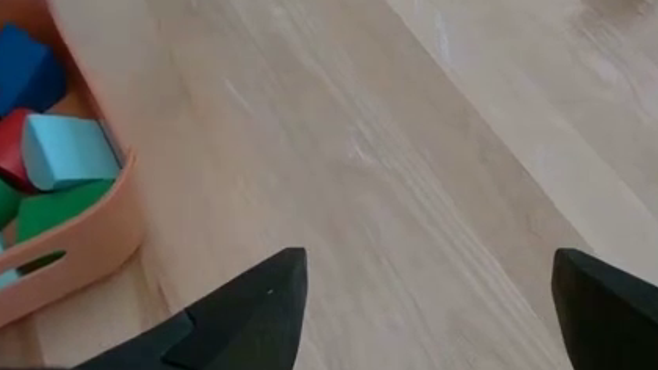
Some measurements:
- What's the distance to the spot at pixel [270, 82] from the camera position? Answer in a sentence.
- The depth at the spot at pixel [270, 82] is 0.290 metres.
- Is the spot at pixel [35, 355] set back farther from the camera than the spot at pixel [281, 8]?
- No.
- I need to know if the spot at pixel [398, 77] is closer than 0.17 metres to the camera.
- No.
- How far away from the viewer does the spot at pixel [383, 174] sit? Answer in a sentence.
- Looking through the camera, the spot at pixel [383, 174] is about 0.259 metres away.
- Do you think the spot at pixel [448, 289] or the spot at pixel [115, 66] is closer to the camera? Answer in a sentence.
- For the spot at pixel [448, 289] versus the spot at pixel [115, 66], closer to the camera is the spot at pixel [448, 289].
- Distance, the spot at pixel [383, 174] to the spot at pixel [270, 82]? Answer in a sentence.
- Taking depth into account, the spot at pixel [383, 174] and the spot at pixel [270, 82] are 0.085 metres apart.
- So how far is the spot at pixel [448, 289] from the spot at pixel [115, 66]? Answer in a sentence.
- The estimated distance from the spot at pixel [115, 66] to the spot at pixel [448, 289] is 0.214 metres.
